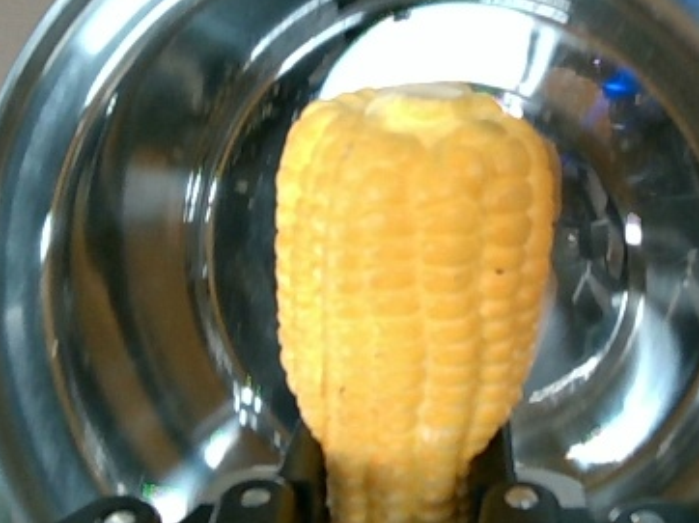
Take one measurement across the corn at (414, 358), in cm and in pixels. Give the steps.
True size ≈ 4.5 cm
Opposite edges: (280, 358), (533, 358)
Apparent size = 533 − 280 = 253 px
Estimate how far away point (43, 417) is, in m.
0.206
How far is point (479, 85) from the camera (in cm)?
25.6
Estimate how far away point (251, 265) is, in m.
0.273
